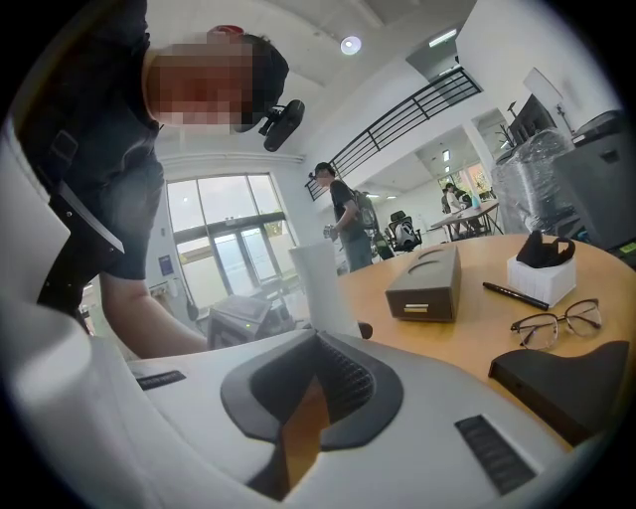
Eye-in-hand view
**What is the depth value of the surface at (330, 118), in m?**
5.36 metres.

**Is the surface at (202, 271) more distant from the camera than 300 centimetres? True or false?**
True.

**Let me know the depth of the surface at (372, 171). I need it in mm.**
4972 millimetres.

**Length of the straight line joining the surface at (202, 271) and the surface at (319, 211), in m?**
5.81 metres.

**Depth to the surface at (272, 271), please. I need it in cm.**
608 centimetres.

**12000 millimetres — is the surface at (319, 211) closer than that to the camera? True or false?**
True.

